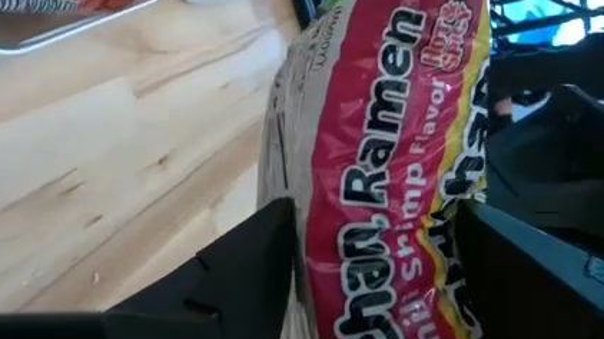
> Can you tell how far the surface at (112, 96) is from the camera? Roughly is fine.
349 millimetres
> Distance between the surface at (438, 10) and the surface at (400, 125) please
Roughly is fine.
24 millimetres
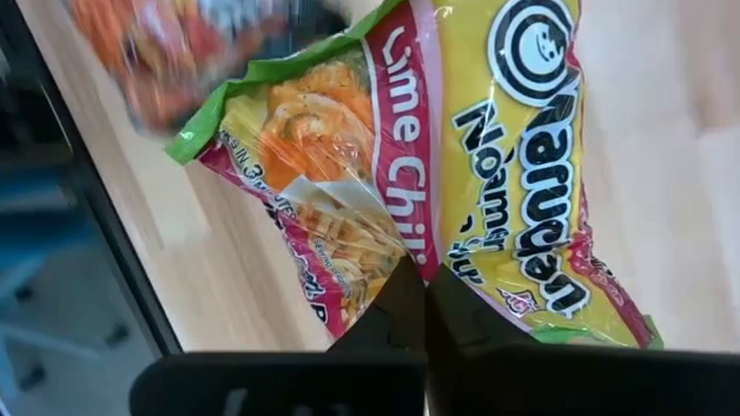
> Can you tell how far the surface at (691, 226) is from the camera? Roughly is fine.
196 millimetres
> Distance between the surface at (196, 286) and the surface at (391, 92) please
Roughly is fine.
209 millimetres
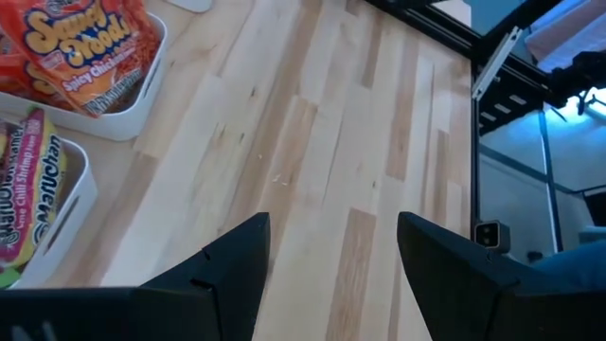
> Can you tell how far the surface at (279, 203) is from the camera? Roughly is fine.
422 millimetres
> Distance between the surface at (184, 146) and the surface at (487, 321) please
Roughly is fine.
397 millimetres
